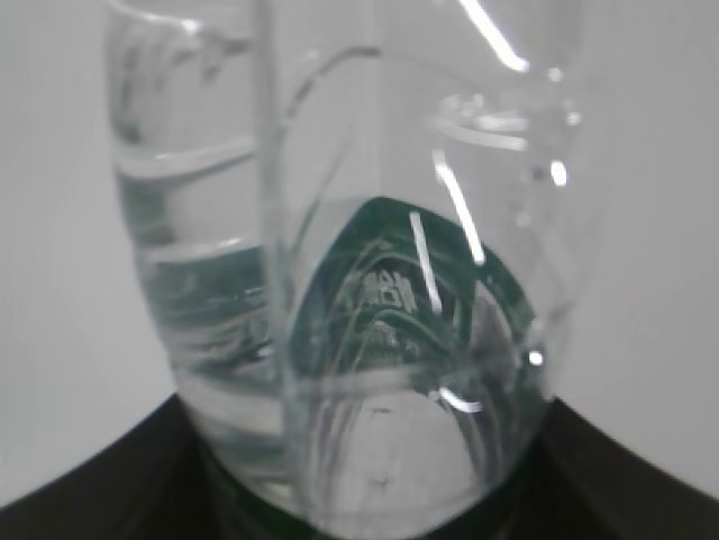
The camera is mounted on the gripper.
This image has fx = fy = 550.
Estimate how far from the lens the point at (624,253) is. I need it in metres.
0.273 m
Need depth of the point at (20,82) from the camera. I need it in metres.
0.271 m
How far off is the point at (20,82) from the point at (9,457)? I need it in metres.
0.185 m
